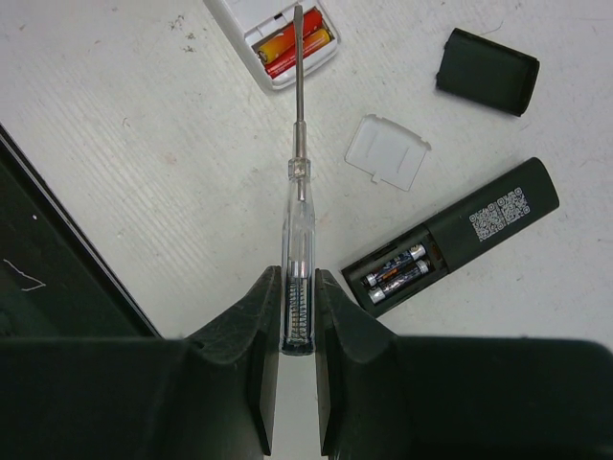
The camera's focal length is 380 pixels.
Question: The arm sets a ruler down so it separates the white flat remote from the black remote control. Which side of the ruler is the white flat remote on in the image, right or left?
Answer: Left.

Question: Should a rope on the small black cover at (487, 71) be pulled rightwards to centre it in the frame?
Answer: No.

Question: Before grasping, the arm should get the small black cover at (487, 71) into the image centre. Should the camera yaw right or left?
Answer: Right.

Question: Keeping the black remote control visible while masking the white flat remote, from which side of the image should a card slide in: left or right?
Answer: Left.

